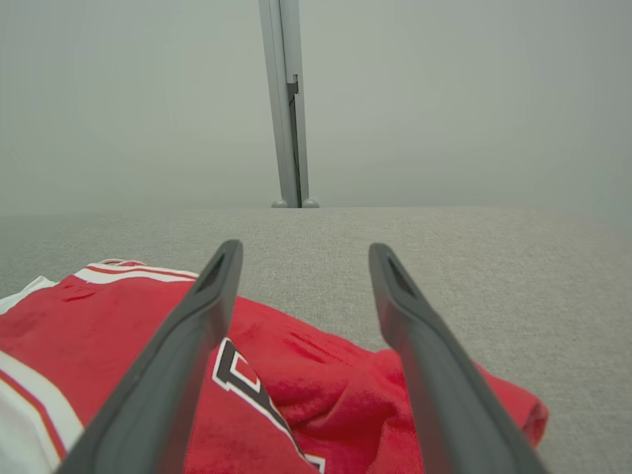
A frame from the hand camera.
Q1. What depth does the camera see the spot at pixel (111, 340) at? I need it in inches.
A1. 6.8

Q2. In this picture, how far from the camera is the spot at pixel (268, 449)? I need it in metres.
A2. 0.138

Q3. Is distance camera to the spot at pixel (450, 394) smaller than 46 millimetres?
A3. No

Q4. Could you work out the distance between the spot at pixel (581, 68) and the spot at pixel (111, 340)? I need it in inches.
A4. 29.7

